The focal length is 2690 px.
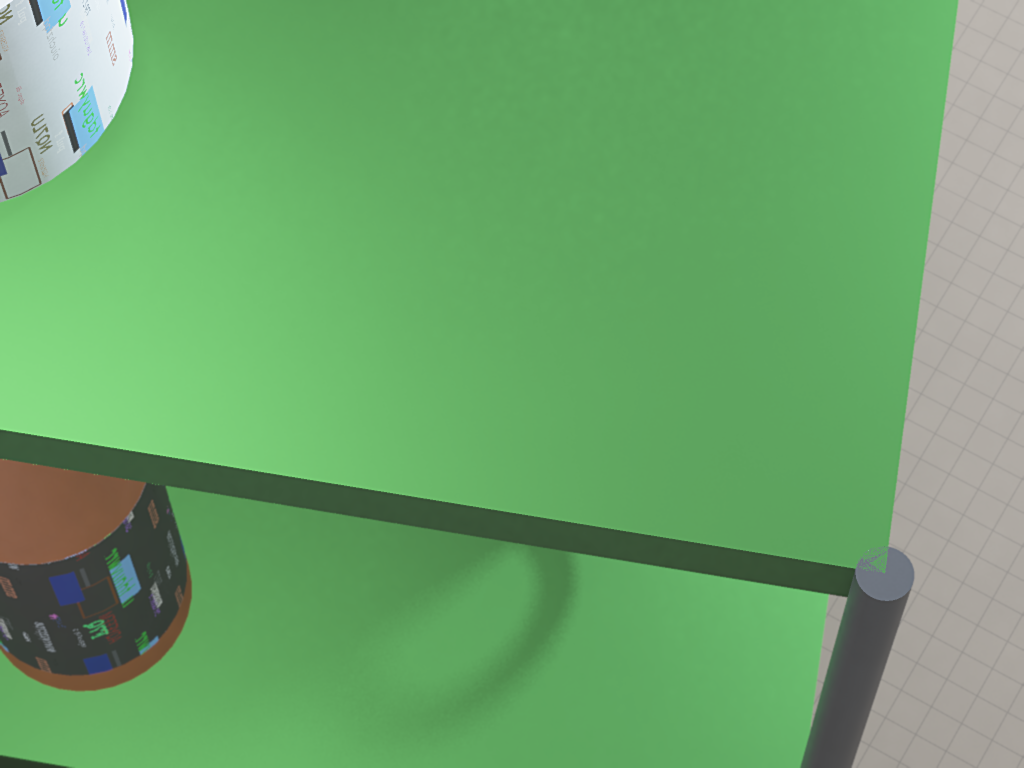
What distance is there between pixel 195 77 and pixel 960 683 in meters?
0.36

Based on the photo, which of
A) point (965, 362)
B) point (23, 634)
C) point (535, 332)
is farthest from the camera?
point (965, 362)

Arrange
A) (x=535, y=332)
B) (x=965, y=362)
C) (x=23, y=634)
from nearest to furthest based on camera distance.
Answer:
(x=535, y=332) < (x=23, y=634) < (x=965, y=362)

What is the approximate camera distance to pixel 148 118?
0.67 metres

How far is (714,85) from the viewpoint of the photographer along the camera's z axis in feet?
2.20

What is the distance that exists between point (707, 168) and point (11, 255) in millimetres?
171

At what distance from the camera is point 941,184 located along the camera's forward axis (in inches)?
38.60

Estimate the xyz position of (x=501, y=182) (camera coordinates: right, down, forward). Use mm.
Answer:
(-3, -49, 658)

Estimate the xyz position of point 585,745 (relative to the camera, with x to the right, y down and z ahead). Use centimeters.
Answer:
(2.4, 11.7, 86.7)

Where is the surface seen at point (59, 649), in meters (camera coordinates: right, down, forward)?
(-0.142, 0.083, 0.842)

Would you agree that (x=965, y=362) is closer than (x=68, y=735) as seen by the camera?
No

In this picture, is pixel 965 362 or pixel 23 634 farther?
pixel 965 362

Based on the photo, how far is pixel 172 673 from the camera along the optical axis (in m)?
0.88

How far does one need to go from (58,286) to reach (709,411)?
159mm

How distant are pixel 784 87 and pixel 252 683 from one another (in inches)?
12.19

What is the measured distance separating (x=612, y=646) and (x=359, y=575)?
8.7 cm

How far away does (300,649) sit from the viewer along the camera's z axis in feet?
2.90

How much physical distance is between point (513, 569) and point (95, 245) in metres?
0.28

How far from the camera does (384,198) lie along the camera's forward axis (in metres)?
0.66

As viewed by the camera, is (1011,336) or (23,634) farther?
(1011,336)

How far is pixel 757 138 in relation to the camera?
0.66 m

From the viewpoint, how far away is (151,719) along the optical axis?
0.87 metres

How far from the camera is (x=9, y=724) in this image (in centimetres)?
87.2
